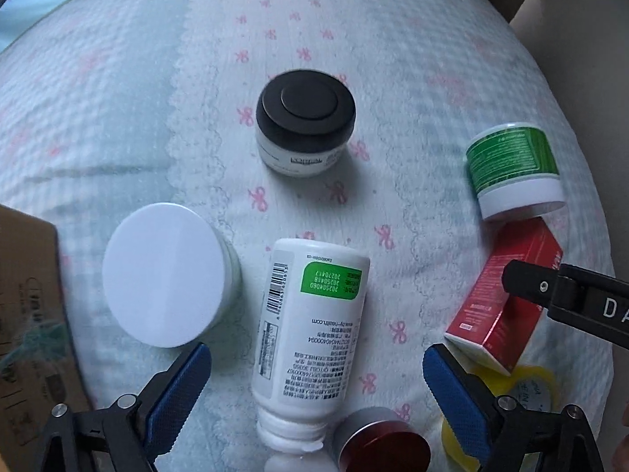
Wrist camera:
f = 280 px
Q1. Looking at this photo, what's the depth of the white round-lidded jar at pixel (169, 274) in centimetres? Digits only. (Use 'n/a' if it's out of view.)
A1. 10.9

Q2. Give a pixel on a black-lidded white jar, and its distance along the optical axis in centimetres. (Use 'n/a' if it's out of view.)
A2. (305, 121), 11.7 cm

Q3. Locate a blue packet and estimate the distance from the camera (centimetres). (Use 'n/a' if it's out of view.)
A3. n/a

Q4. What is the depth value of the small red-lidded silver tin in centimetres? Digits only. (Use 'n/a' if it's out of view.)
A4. 12.0

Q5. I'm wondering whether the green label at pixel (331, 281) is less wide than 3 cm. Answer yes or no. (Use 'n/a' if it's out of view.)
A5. yes

